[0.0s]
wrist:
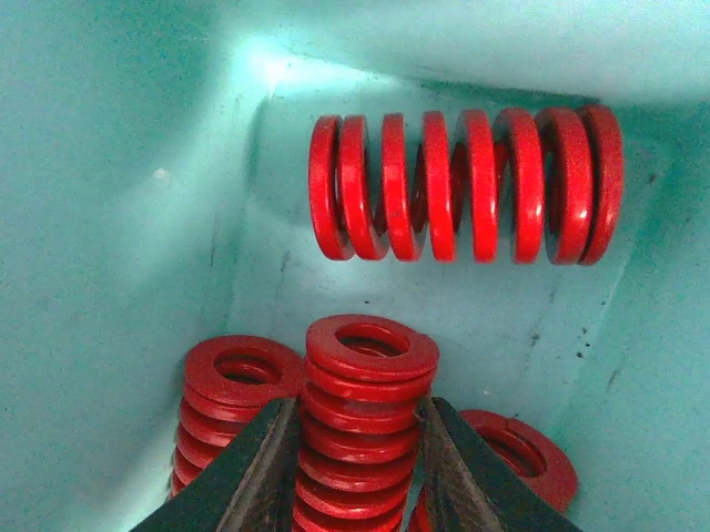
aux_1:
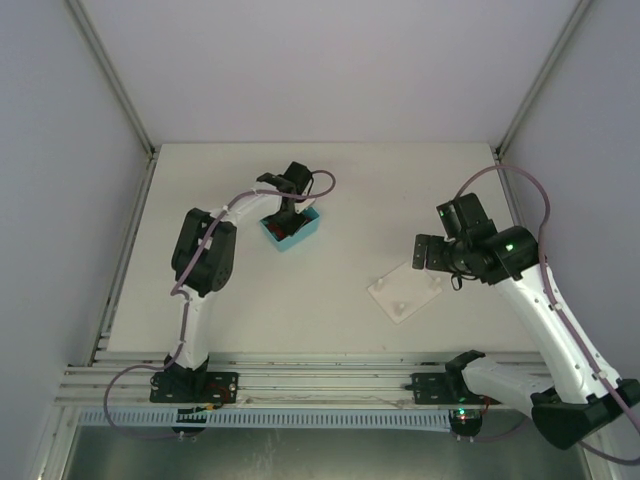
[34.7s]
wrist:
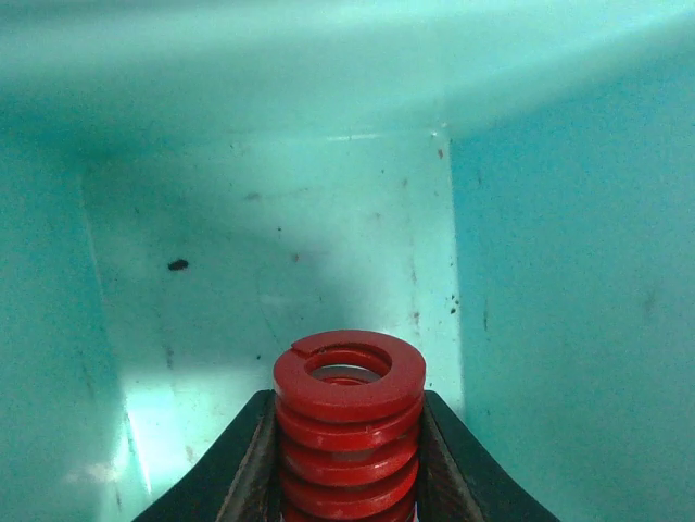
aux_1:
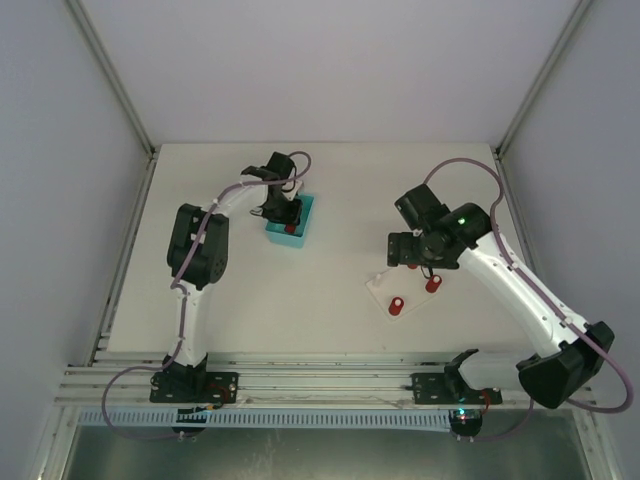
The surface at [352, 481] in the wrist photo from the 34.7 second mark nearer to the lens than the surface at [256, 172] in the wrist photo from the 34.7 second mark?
yes
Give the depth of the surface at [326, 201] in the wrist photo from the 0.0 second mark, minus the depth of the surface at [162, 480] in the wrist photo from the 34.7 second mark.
-38 mm
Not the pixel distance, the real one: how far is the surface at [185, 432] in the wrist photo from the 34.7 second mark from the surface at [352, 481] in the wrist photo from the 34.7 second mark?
64 mm
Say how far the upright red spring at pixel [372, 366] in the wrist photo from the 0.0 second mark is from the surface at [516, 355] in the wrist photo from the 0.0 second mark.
43 mm
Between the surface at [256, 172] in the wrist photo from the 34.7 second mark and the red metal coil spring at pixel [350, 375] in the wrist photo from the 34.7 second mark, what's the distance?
53 mm
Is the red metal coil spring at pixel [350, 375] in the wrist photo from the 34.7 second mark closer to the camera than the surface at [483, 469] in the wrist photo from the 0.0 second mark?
no
